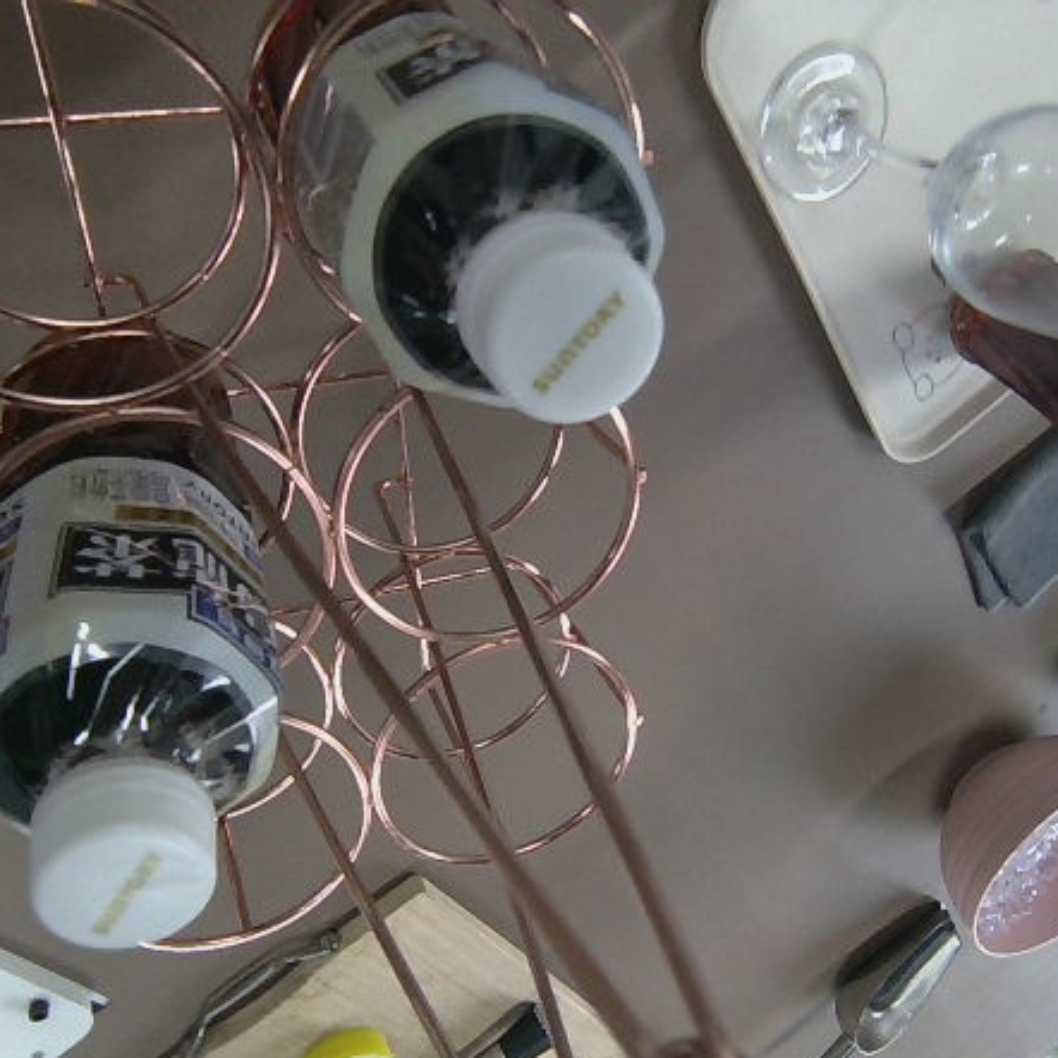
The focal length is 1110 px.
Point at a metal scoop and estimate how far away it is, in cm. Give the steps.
Location: (889, 975)
Endpoints: (835, 994), (895, 1037)
Size in pixels = √((895 − 835)² + (1037 − 994)²) = 74 px
True size ≈ 6.7 cm
Distance = focal length × true size / size in pixels = 1110 × 6.7 / 74 = 100.5 cm
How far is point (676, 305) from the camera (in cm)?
51.9
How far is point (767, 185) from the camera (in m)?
0.495
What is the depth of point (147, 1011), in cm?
60.8
